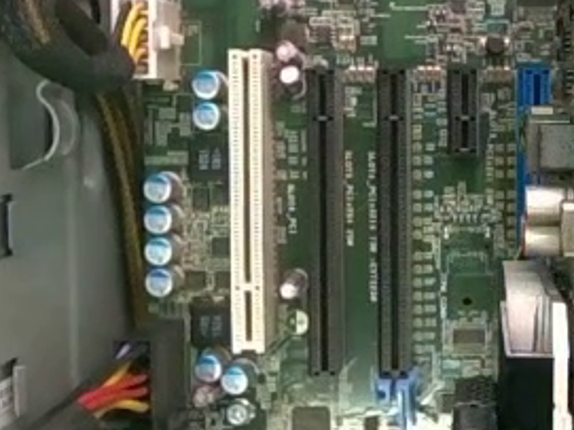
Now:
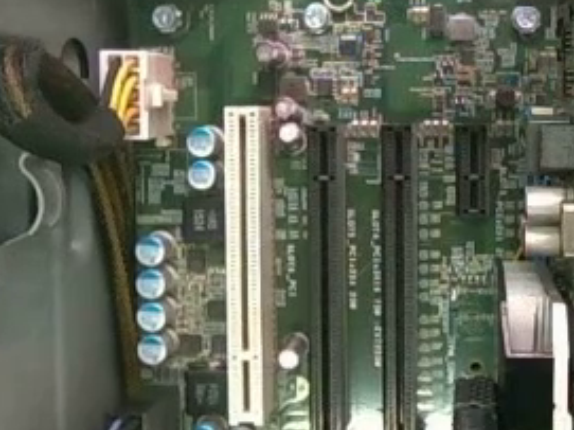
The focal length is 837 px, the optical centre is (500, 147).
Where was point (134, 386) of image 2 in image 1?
[142, 317]
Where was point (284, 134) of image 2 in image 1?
[285, 76]
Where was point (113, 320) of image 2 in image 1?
[122, 255]
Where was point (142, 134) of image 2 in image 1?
[151, 73]
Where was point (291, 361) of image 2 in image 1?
[291, 293]
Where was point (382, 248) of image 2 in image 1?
[377, 188]
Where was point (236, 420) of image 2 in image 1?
[239, 348]
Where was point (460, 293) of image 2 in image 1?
[452, 231]
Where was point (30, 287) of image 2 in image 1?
[46, 212]
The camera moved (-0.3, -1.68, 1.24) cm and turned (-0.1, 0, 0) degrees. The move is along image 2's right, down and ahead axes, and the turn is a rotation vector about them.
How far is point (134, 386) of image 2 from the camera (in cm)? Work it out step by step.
In image 1: (142, 317)
Lens distortion: small
Corrected for the turn = (142, 317) rotated by (0.1, 0, 0) degrees = (142, 315)
Disparity in y = 315 - 386 = -71 px
Pixels from centre = 315 - 147 = 168 px
Depth = (focal length * move down - pixels from centre * move ahead) / disparity = (837 * (-1.68) - 168 * 1.24) / (-71) = (-1406.16 - 208.32) / (-71) = -1614.48 / (-71) = 22.7 cm
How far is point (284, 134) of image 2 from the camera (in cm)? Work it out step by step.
In image 1: (285, 76)
Lens distortion: small
Corrected for the turn = (285, 76) rotated by (0.1, 0, 0) degrees = (285, 75)
Disparity in y = 75 - 134 = -59 px
Pixels from centre = 75 - 147 = -72 px
Depth = (focal length * move down - pixels from centre * move ahead) / disparity = (837 * (-1.68) - (-72) * 1.24) / (-59) = (-1406.16 - (-89.28)) / (-59) = -1316.88 / (-59) = 22.3 cm
